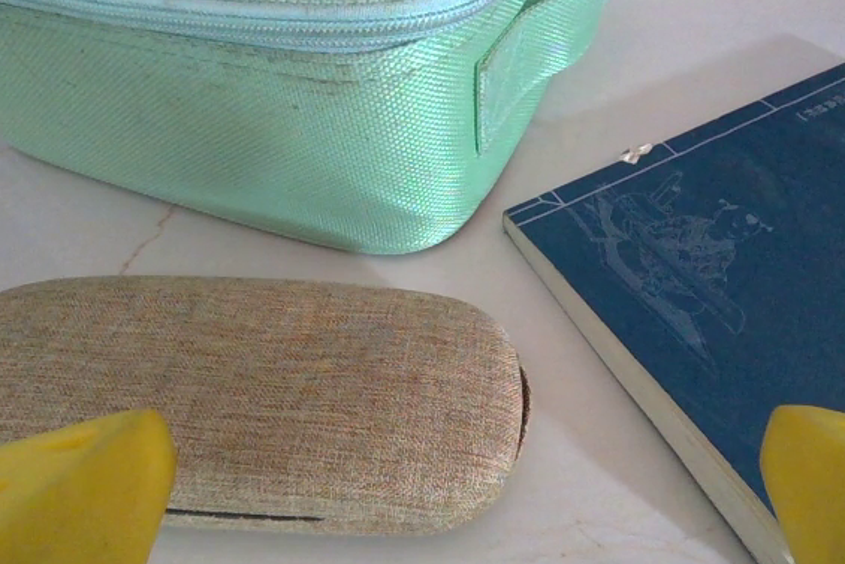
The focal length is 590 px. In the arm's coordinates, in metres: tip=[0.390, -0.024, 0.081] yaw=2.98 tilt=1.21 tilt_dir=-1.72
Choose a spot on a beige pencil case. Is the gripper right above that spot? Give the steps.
Beige pencil case: pixel (247, 392)
Where the gripper would land: (479, 546)
Error right in the image ≈ -0.059 m
Error up in the image ≈ 0.031 m
Image right, in the arm's axes = (cos(yaw), sin(yaw)) = (cos(2.98), sin(2.98)) = (-0.987, 0.161)
Image up, in the arm's axes = (-sin(yaw), cos(yaw)) = (-0.161, -0.987)
Move = error right × image right + error up × image up = -0.059 × (-0.987, 0.161) + 0.031 × (-0.161, -0.987) = (0.053, -0.040) m
Goal = tip + move = (0.390, -0.024) + (0.053, -0.040) = (0.443, -0.064) m
Length of the move = √(0.053² + (-0.040)²) = 0.066 m
Lined up (within 0.02 m)? 0.066 ≥ 0.02, so no
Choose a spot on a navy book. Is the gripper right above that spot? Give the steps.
Navy book: pixel (769, 283)
Where the gripper would land: (479, 546)
Error right in the image ≈ 0.086 m
Error up in the image ≈ 0.064 m
Image right, in the arm's axes = (cos(yaw), sin(yaw)) = (cos(2.98), sin(2.98)) = (-0.987, 0.161)
Image up, in the arm's axes = (-sin(yaw), cos(yaw)) = (-0.161, -0.987)
Move = error right × image right + error up × image up = 0.086 × (-0.987, 0.161) + 0.064 × (-0.161, -0.987) = (-0.095, -0.049) m
Goal = tip + move = (0.390, -0.024) + (-0.095, -0.049) = (0.295, -0.073) m
Length of the move = √((-0.095)² + (-0.049)²) = 0.107 m
Lined up (within 0.02 m)? 0.107 ≥ 0.02, so no
